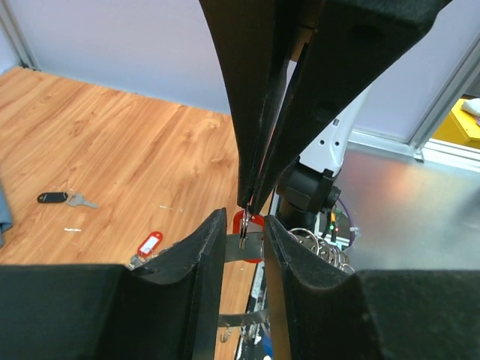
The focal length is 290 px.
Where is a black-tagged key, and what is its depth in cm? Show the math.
Pixel: (46, 198)
Edges: (37, 197), (67, 197)
Apparent size = 67 − 37 = 30 px
Physical size ≈ 5.0 cm
Distance = focal length × physical size ÷ apparent size = 290 × 5.0 ÷ 30 = 48.3 cm
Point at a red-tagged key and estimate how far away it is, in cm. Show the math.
Pixel: (152, 241)
Edges: (141, 255), (160, 231)
Apparent size = √((160 − 141)² + (255 − 231)²) = 31 px
Physical size ≈ 4.7 cm
Distance = focal length × physical size ÷ apparent size = 290 × 4.7 ÷ 31 = 44.0 cm
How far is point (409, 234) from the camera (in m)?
0.52
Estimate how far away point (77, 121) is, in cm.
62.6
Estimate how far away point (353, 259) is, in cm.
47.8
